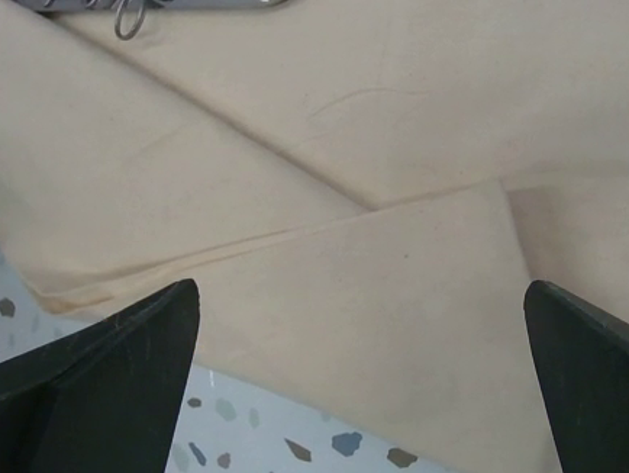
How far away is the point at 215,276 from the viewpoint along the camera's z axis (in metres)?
0.324

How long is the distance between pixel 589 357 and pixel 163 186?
287 millimetres

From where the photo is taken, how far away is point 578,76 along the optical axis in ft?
0.766

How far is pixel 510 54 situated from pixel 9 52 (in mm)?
343

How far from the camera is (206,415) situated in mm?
344

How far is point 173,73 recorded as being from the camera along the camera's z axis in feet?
1.117

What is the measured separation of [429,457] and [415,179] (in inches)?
5.23

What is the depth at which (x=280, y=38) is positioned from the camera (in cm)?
30.3

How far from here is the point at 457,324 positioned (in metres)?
0.261

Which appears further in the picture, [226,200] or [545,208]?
[226,200]

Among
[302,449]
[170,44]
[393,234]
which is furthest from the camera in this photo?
[170,44]

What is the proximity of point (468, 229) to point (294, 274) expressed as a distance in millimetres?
95

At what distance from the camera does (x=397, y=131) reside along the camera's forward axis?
274 millimetres

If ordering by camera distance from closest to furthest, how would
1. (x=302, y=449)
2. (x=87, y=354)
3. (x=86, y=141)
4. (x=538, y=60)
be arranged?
1. (x=87, y=354)
2. (x=538, y=60)
3. (x=302, y=449)
4. (x=86, y=141)

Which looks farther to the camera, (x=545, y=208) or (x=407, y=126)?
(x=407, y=126)

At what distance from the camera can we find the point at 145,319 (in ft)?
0.386

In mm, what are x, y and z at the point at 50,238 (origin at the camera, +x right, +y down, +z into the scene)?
(-178, 1, 402)

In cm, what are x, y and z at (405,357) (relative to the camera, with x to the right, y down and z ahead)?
(4.4, 5.8, 27.2)

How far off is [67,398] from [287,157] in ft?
0.749

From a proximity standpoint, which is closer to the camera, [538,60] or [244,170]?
[538,60]

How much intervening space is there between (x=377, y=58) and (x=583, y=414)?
21.0 cm

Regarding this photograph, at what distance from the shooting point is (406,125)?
272 mm

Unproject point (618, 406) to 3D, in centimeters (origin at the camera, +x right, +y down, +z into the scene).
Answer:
(5.1, 2.9, 9.2)
